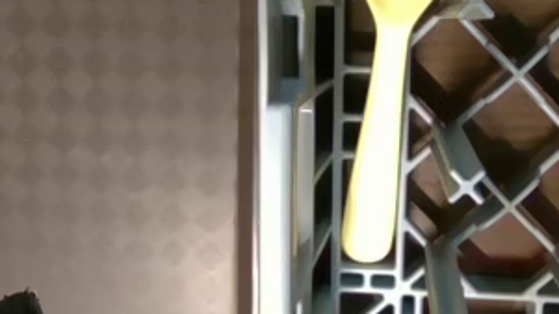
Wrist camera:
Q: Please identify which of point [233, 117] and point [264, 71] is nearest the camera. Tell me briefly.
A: Point [264, 71], by the look of it.
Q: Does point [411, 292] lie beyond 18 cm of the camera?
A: Yes
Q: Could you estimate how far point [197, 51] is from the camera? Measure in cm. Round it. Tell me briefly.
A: Maybe 27 cm.
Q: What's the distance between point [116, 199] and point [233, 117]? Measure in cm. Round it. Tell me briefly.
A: About 7 cm, straight-line.
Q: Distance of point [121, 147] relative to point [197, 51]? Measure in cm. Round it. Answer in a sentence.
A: They're about 6 cm apart.
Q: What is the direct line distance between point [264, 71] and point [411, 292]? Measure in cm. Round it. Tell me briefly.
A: Close to 14 cm.
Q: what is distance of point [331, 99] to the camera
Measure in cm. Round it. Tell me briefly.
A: Roughly 25 cm.
